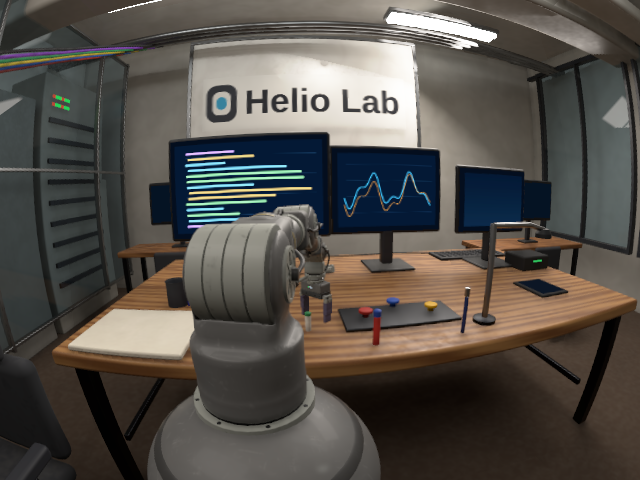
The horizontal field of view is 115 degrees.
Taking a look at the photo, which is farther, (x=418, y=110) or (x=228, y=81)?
(x=418, y=110)

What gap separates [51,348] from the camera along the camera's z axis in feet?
6.733

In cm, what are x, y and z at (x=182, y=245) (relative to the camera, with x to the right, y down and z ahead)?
(-130.3, 5.2, 284.3)

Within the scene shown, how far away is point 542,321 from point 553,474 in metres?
0.838

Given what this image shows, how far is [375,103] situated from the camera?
3.360 m

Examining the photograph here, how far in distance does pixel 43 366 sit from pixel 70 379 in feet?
1.332

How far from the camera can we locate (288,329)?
0.368 m

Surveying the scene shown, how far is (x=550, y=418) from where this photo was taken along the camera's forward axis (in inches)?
51.59

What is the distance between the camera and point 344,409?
1.338ft

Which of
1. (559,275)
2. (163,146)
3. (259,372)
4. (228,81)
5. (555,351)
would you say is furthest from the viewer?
(163,146)

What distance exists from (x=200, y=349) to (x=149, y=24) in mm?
4012

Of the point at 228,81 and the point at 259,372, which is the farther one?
the point at 228,81

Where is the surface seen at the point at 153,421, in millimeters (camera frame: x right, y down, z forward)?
(-963, 1050, 1470)

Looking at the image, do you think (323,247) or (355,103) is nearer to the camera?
(323,247)

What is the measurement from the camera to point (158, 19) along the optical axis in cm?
268.5

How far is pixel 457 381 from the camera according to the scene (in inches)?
73.44

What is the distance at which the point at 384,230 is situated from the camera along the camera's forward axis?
6.057 ft

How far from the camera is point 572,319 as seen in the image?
0.952m

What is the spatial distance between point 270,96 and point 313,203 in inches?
83.05

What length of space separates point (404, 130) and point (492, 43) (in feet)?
6.479

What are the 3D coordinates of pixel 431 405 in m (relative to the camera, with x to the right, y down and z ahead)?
(0.666, 0.988, 1.656)

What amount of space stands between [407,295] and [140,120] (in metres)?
3.959

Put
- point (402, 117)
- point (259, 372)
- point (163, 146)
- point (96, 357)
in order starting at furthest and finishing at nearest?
point (163, 146) → point (402, 117) → point (96, 357) → point (259, 372)
